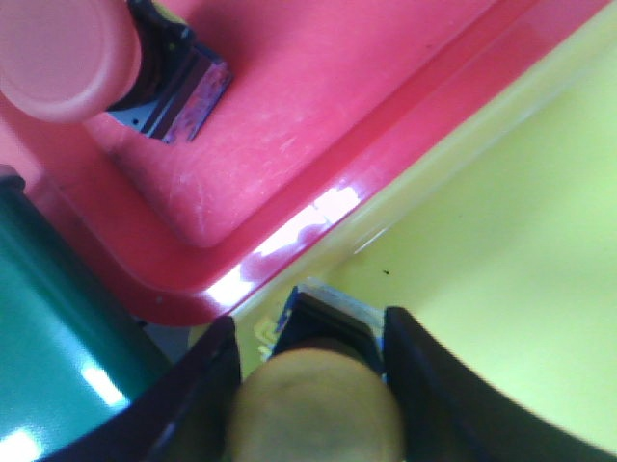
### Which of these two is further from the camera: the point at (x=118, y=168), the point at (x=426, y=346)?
the point at (x=118, y=168)

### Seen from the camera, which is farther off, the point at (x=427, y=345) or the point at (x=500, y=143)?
the point at (x=500, y=143)

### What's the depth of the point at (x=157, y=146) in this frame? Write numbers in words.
nineteen centimetres

